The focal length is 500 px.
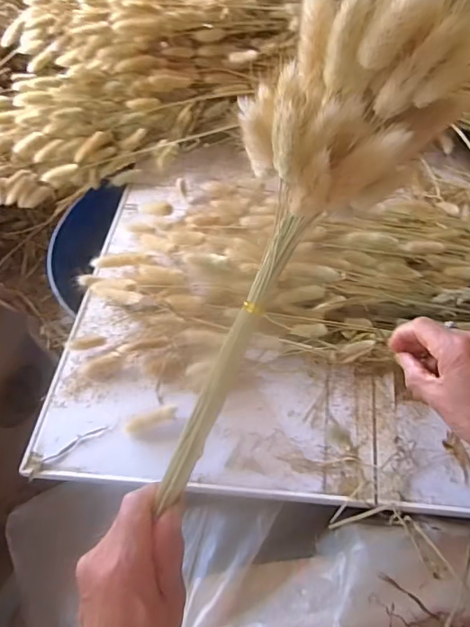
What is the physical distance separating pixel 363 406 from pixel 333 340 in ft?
0.279

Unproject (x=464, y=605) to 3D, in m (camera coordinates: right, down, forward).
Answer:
(0.194, 0.246, 0.410)

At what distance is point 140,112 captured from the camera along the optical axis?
0.725 m

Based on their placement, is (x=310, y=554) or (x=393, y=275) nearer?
(x=310, y=554)

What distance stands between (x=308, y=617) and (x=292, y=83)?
41.1 cm

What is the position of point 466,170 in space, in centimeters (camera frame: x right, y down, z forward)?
(34.0, -20.8, 70.8)

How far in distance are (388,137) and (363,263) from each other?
340mm

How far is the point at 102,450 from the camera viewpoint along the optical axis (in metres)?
0.524

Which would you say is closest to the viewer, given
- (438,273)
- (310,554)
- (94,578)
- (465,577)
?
(94,578)

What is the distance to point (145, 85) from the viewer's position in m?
0.716

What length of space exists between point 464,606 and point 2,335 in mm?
633

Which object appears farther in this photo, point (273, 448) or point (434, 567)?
point (273, 448)

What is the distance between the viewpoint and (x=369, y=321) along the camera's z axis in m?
0.531

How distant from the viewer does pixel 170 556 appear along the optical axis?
0.314m

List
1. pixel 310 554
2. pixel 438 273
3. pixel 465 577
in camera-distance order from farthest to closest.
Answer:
pixel 438 273 → pixel 310 554 → pixel 465 577

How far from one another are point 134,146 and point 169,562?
1.972 ft

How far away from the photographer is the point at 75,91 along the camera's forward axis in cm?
75.1

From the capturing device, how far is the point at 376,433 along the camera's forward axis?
0.503 meters

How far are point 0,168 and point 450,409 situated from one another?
2.502 feet

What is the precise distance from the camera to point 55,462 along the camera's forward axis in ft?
1.712

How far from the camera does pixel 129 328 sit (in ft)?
1.991

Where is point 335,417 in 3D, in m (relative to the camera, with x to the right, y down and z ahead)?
(0.106, 0.109, 0.518)

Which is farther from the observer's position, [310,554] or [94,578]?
[310,554]
